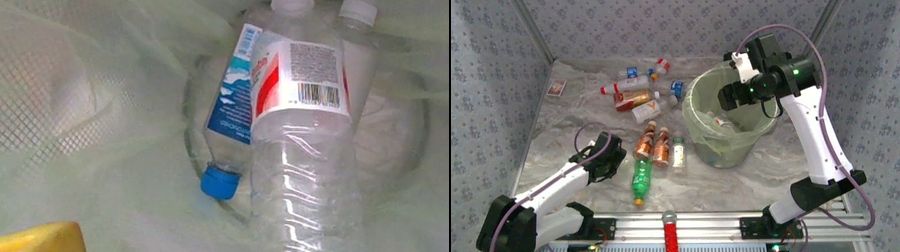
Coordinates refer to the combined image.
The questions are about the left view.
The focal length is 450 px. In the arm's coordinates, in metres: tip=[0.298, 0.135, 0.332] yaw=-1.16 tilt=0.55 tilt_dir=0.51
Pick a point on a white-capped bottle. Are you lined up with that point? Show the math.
White-capped bottle: at (360, 40)
Where the gripper would land: (293, 164)
Offset right in the image ≈ 0.054 m
Offset up in the image ≈ 0.088 m
Image right, in the arm's axes = (cos(yaw), sin(yaw)) = (cos(-1.16), sin(-1.16)) = (0.399, -0.917)
Image up, in the arm's axes = (-sin(yaw), cos(yaw)) = (0.917, 0.399)
Move = offset right * image right + offset up * image up = 0.054 * (0.399, -0.917) + 0.088 * (0.917, 0.399) = (0.102, -0.014) m
Target = tip + move = (0.298, 0.135) + (0.102, -0.014) = (0.400, 0.121) m
Length of the move = sqrt(0.102^2 + (-0.014)^2) = 0.103 m
Lined up (within 0.02 m)? 0.103 >= 0.02, so no
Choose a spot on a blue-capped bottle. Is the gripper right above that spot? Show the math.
Blue-capped bottle: at (231, 122)
Where the gripper would land: (293, 164)
Offset right in the image ≈ -0.049 m
Offset up in the image ≈ 0.023 m
Image right, in the arm's axes = (cos(yaw), sin(yaw)) = (cos(-1.16), sin(-1.16)) = (0.399, -0.917)
Image up, in the arm's axes = (-sin(yaw), cos(yaw)) = (0.917, 0.399)
Move = offset right * image right + offset up * image up = -0.049 * (0.399, -0.917) + 0.023 * (0.917, 0.399) = (0.002, 0.054) m
Target = tip + move = (0.298, 0.135) + (0.002, 0.054) = (0.300, 0.189) m
Length of the move = sqrt(0.002^2 + 0.054^2) = 0.054 m
Lined up (within 0.02 m)? 0.054 >= 0.02, so no
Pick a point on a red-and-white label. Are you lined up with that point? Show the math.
Red-and-white label: at (300, 80)
Where the gripper would land: (293, 164)
Offset right in the image ≈ 0.004 m
Offset up in the image ≈ 0.049 m
Image right, in the arm's axes = (cos(yaw), sin(yaw)) = (cos(-1.16), sin(-1.16)) = (0.399, -0.917)
Image up, in the arm's axes = (-sin(yaw), cos(yaw)) = (0.917, 0.399)
Move = offset right * image right + offset up * image up = 0.004 * (0.399, -0.917) + 0.049 * (0.917, 0.399) = (0.047, 0.016) m
Target = tip + move = (0.298, 0.135) + (0.047, 0.016) = (0.345, 0.151) m
Length of the move = sqrt(0.047^2 + 0.016^2) = 0.050 m
Lined up (within 0.02 m)? 0.050 >= 0.02, so no
